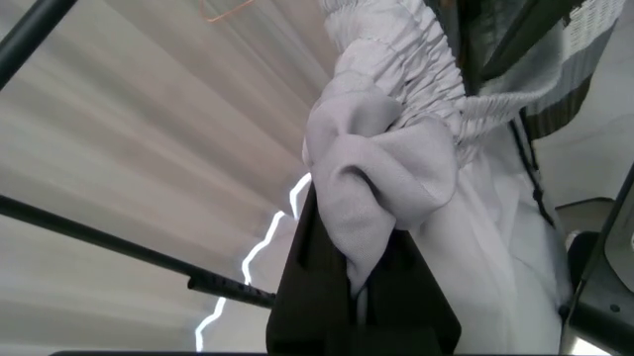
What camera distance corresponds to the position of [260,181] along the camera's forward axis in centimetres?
144.1

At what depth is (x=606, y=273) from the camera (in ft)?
0.993

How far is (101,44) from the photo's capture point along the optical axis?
92.4 cm

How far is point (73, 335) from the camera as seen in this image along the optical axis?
43.99 inches

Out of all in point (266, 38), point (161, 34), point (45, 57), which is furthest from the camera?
point (266, 38)

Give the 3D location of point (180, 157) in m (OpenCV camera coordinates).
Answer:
(-0.485, -0.078, 1.180)

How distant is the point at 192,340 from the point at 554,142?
1.661 m

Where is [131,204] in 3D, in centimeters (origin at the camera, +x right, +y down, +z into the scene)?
(-63.3, 8.8, 111.7)

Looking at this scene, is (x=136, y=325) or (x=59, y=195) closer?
(x=59, y=195)

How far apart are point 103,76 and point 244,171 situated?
1.978 ft

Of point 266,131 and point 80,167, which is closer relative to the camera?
point 80,167

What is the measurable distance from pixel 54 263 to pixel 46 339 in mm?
270

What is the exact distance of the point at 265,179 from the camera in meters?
1.463

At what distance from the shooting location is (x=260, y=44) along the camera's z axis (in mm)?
1232

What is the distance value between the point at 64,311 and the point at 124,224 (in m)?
0.356

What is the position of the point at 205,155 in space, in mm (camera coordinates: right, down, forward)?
(-414, -89, 1241)

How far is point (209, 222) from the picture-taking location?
135.3 cm

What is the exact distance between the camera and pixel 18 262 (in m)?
0.960

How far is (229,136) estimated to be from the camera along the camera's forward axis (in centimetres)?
128.3

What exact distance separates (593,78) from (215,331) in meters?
1.783

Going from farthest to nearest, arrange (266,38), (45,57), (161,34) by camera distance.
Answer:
(266,38) > (161,34) > (45,57)

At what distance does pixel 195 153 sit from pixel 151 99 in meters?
0.247
